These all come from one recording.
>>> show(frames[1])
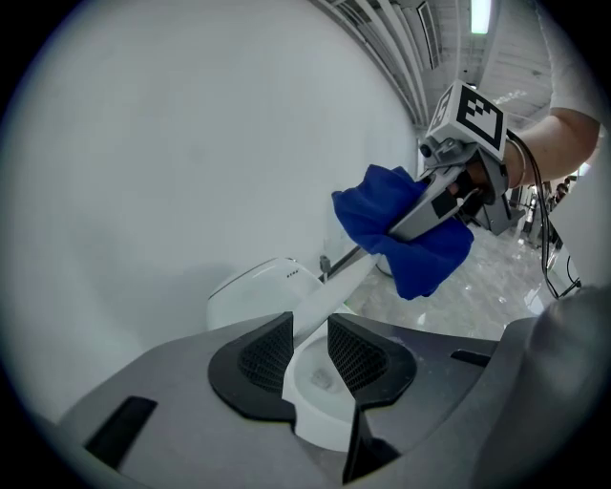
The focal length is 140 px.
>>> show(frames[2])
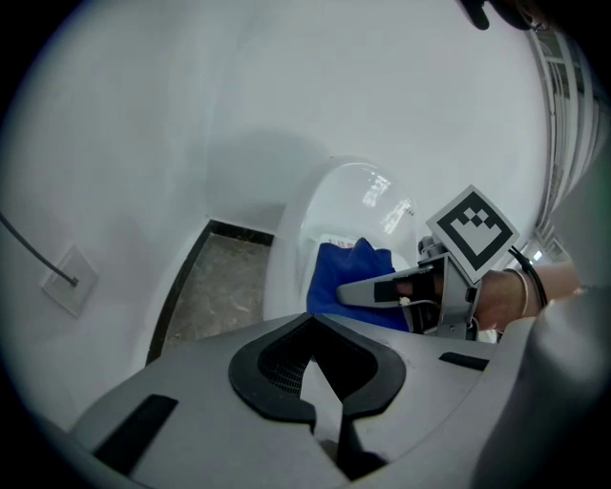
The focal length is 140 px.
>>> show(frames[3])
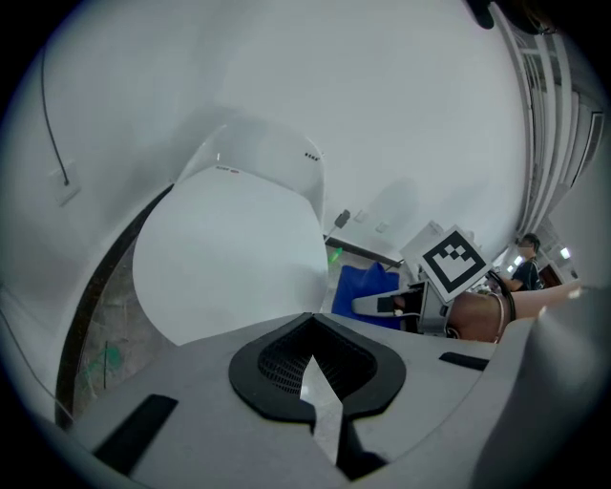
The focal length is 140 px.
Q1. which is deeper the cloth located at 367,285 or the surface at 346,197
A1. the surface at 346,197

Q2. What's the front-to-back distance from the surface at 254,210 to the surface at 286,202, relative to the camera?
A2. 8.4cm

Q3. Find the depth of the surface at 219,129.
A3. 30.1cm

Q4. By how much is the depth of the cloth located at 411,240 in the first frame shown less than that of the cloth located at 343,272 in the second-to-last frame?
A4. 3.5cm

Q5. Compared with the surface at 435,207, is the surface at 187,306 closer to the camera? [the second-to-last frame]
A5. yes

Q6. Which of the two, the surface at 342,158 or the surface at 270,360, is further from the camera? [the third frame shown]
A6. the surface at 342,158

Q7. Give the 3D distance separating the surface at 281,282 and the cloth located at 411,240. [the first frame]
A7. 41.6cm

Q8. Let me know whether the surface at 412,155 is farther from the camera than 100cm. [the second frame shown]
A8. no

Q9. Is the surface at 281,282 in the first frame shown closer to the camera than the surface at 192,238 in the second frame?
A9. yes

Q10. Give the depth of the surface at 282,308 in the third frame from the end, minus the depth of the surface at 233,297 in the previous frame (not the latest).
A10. -7.9cm

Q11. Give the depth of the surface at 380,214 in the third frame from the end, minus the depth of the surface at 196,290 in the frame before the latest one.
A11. -36.1cm

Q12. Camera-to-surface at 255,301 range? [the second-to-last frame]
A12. 58.1cm

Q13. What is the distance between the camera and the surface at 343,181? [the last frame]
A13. 81.7cm

